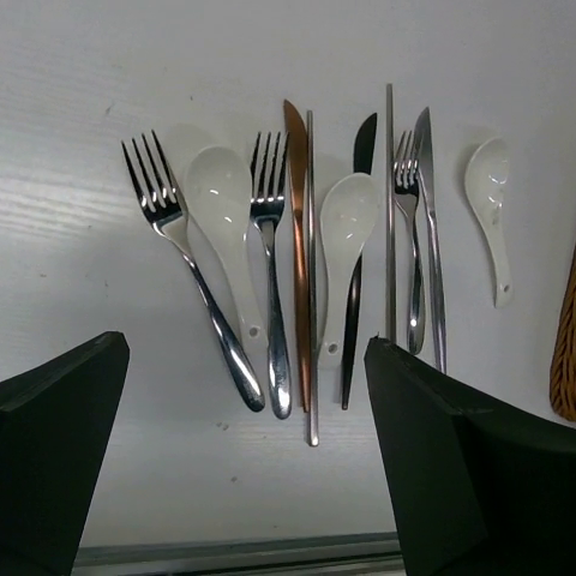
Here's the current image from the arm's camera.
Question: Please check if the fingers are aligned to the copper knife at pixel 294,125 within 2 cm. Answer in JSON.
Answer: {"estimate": false}

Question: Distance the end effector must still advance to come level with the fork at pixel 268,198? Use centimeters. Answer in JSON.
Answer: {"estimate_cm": 16.2}

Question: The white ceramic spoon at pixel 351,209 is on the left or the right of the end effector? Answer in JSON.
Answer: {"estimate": "right"}

